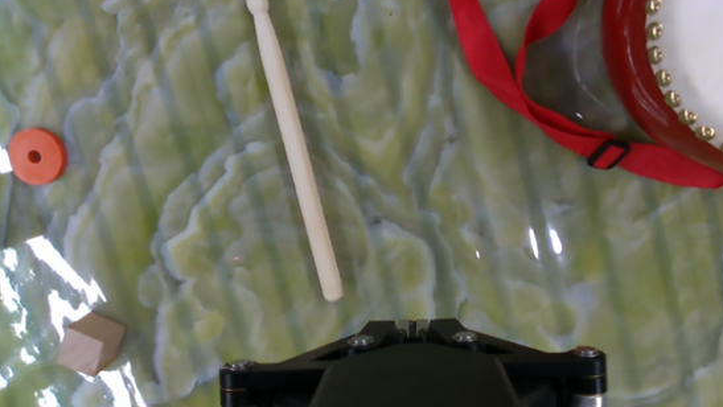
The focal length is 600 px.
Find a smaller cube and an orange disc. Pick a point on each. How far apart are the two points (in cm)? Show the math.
Smaller cube: pixel (90, 342), depth ≈ 43.5 cm
Orange disc: pixel (37, 148), depth ≈ 44.2 cm
Offset in the image plane ≈ 14.8 cm
Depth offset = 44.2 - 43.5 = 0.7 cm
Straight-line distance = √(offset in the image plane² + depth offset²) = √(14.8² + 0.7²) = 14.8 cm
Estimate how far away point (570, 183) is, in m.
0.435
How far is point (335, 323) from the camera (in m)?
0.458
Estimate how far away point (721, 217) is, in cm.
43.3
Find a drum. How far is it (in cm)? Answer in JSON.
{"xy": [719, 5], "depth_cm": 30.4}
